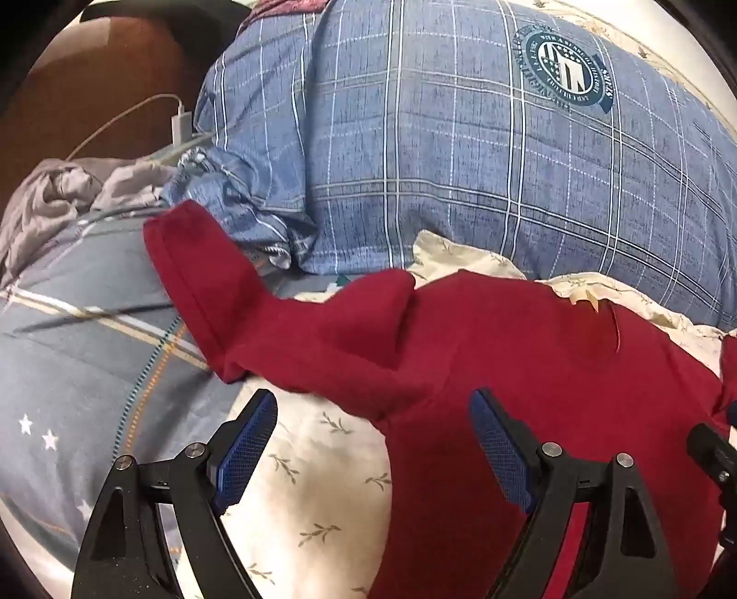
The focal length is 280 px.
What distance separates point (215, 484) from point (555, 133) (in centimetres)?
52.8

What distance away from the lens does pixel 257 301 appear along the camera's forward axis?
33.7 centimetres

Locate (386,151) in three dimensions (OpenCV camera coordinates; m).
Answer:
(0.023, -0.252, 0.388)

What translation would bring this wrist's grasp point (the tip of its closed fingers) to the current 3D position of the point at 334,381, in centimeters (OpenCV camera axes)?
(-3.2, 2.4, 11.3)

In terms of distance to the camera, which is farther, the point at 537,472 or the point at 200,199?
the point at 200,199

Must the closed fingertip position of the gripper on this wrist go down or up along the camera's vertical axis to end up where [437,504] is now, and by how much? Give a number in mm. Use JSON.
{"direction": "down", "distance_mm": 107}

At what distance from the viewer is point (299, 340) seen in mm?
274

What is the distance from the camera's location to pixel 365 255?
46.4 cm

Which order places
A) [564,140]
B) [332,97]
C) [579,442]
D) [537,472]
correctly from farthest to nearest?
[332,97] → [564,140] → [579,442] → [537,472]

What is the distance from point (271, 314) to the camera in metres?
0.33

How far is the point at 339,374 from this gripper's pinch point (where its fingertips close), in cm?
12.0

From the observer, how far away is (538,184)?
348 millimetres

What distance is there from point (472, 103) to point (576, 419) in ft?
1.44

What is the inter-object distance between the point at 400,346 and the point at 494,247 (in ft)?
0.79

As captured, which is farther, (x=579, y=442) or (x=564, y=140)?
(x=564, y=140)

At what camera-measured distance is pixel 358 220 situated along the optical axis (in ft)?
1.43

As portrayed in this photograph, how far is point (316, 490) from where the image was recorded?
199 millimetres

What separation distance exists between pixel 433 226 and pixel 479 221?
0.235 feet

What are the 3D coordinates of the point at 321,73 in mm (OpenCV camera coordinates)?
(-86, -418, 354)

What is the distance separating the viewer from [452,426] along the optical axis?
0.21 m

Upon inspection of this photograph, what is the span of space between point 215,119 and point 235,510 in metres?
0.64

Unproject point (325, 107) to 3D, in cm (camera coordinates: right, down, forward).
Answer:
(-7.7, -35.0, 38.1)

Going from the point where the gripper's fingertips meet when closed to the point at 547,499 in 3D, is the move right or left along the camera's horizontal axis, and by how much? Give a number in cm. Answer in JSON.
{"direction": "right", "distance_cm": 4.5}

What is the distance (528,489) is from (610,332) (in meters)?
0.40

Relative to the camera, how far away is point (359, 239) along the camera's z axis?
0.45 metres

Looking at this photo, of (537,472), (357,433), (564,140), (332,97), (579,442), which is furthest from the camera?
(332,97)

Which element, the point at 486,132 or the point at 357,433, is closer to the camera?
the point at 357,433
